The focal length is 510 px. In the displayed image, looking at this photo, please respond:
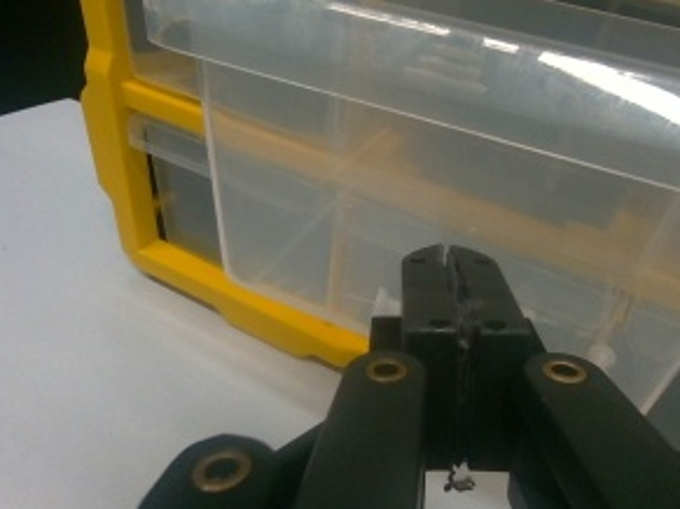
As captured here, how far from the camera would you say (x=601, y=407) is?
62 mm

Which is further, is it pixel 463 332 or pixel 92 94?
pixel 92 94

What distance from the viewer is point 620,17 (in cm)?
14.6

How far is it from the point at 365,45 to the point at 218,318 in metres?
0.23

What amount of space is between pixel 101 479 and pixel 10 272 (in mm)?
157

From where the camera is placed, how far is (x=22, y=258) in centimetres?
32.6

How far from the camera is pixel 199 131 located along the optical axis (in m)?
0.24

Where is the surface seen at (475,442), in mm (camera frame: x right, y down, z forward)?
(22, 31, 80)

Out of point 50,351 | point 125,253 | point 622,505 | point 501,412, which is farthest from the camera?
point 125,253

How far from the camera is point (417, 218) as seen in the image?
0.476ft

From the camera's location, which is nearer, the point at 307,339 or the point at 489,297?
the point at 489,297

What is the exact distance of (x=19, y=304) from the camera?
0.30m

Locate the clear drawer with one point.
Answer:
[508, 183]

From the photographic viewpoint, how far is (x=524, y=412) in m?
0.07

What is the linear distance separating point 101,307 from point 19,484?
10.4 cm

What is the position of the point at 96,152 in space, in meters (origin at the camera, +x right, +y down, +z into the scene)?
(-0.124, -0.052, 0.277)

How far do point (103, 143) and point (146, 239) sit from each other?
0.06m

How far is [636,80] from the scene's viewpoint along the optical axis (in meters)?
0.07
